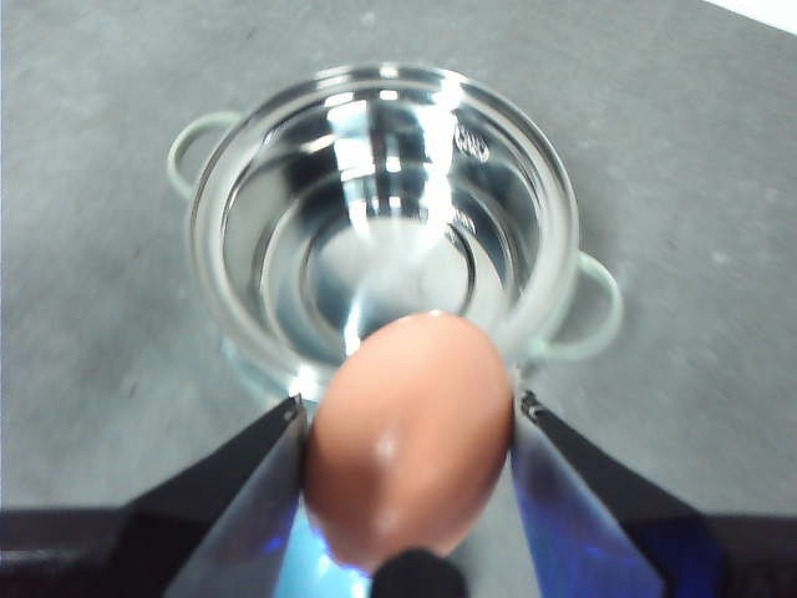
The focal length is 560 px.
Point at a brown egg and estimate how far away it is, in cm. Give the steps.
Location: (411, 432)
Endpoints: (358, 565), (458, 317)
Size in pixels = √((458 - 358)² + (565 - 317)²) = 267 px
Physical size ≈ 5.6 cm
Depth = focal length × physical size / size in pixels = 560 × 5.6 / 267 = 11.7 cm
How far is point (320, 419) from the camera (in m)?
0.119
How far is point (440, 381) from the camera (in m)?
0.115
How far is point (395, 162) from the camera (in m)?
0.427
